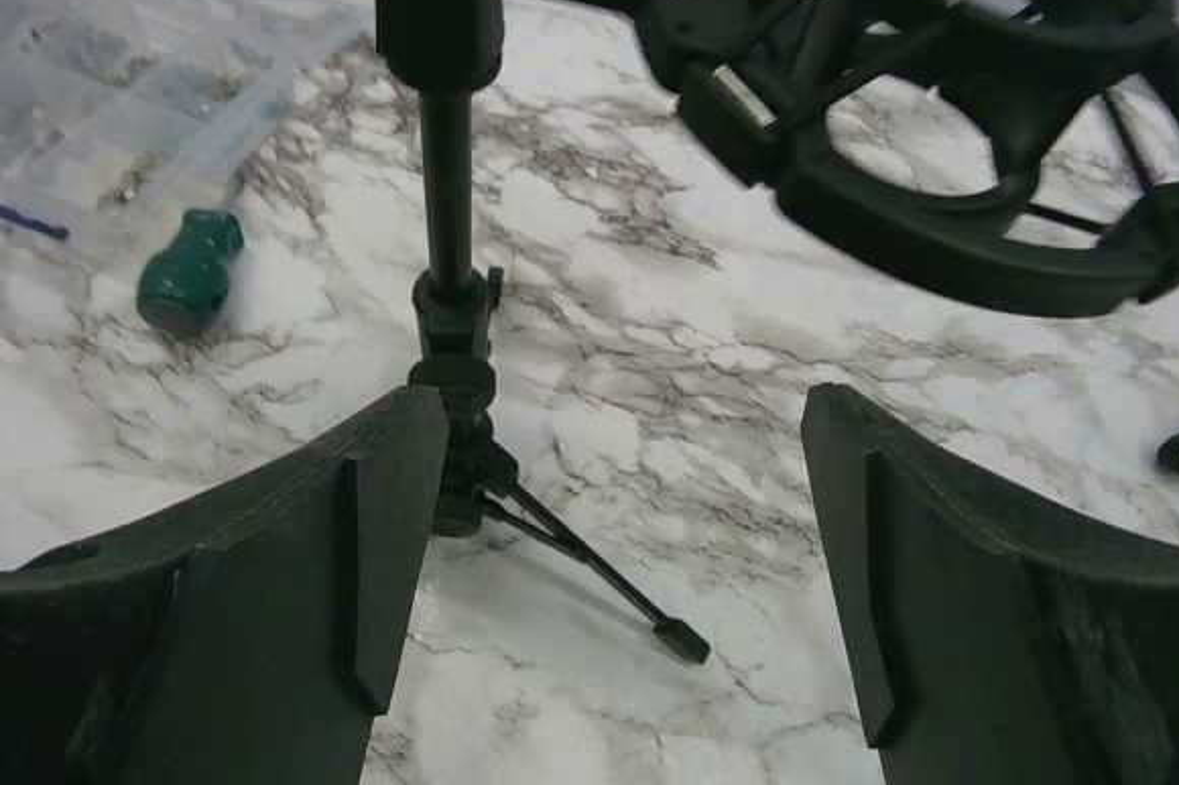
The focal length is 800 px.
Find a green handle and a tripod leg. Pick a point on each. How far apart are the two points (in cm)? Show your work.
Green handle: at (183, 291), depth: about 33.0 cm
Tripod leg: at (675, 633), depth: about 30.9 cm
Gap in the image plane: about 24.4 cm
Depth gap = 33.0 - 30.9 = 2.1 cm
Total distance = sqrt(gap in the image plane^2 + depth gap^2) = sqrt(24.4^2 + 2.1^2) = 24.5 cm
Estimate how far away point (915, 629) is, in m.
0.091
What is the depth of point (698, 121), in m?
0.110
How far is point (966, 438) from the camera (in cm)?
39.6
